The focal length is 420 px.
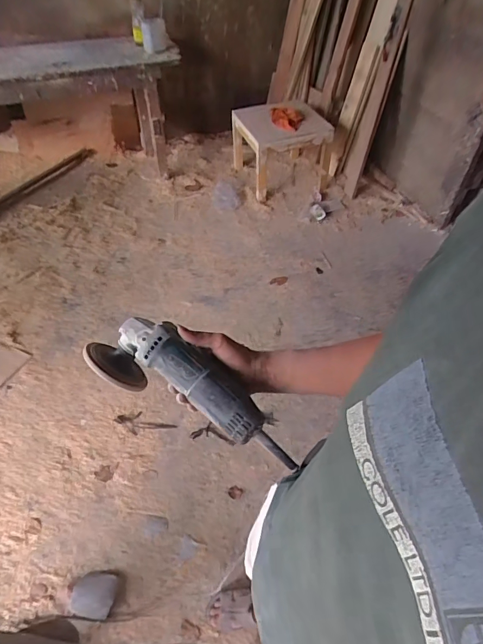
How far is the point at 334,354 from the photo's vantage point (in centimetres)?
57.7

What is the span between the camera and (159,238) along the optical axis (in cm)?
260.7

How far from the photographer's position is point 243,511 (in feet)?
4.951

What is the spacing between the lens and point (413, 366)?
26.7 centimetres

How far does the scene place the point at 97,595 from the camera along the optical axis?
1.325 m

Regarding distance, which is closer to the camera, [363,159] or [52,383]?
[52,383]

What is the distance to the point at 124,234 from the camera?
2.649m

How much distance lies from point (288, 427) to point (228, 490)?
0.350 m

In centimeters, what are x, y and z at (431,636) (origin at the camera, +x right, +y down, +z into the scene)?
(10.4, 17.3, 22.9)

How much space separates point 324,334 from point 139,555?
1247mm

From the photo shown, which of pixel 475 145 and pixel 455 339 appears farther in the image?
pixel 475 145

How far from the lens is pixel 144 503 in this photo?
1.542m

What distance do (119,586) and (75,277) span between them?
1649 millimetres

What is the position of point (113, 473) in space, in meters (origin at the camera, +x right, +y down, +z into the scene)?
(-0.495, 0.585, 1.615)

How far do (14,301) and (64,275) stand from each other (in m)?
0.305

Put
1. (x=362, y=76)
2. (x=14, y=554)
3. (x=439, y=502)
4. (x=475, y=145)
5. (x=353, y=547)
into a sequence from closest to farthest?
(x=439, y=502) < (x=353, y=547) < (x=14, y=554) < (x=475, y=145) < (x=362, y=76)

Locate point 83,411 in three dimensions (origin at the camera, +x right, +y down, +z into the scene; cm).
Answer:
(-67.9, 38.7, 179.8)

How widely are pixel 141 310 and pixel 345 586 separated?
1.910 m

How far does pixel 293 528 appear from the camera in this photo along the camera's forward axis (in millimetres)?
380

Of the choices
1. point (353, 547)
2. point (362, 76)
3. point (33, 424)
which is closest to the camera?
point (353, 547)

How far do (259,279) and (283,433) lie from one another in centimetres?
93.7

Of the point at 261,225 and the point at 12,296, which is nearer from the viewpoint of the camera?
the point at 12,296

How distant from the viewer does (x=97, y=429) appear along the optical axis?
1735mm
